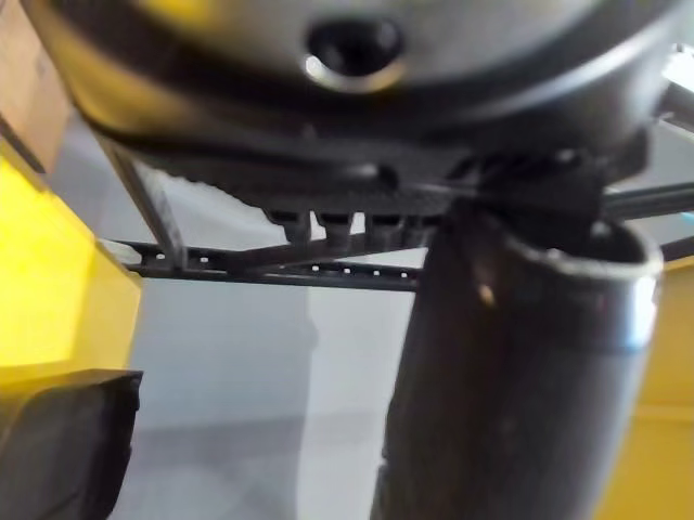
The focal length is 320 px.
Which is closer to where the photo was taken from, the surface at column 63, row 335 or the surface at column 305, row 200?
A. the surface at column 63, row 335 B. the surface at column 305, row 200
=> B.
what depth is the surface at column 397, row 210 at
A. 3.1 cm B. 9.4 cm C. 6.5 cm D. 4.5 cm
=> C.
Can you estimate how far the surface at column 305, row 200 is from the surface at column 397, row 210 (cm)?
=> 1.8 cm
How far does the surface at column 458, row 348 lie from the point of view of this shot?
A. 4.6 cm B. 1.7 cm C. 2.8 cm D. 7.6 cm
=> A.
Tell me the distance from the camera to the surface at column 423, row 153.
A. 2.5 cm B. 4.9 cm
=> B.
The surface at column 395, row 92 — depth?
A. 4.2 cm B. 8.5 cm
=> A.
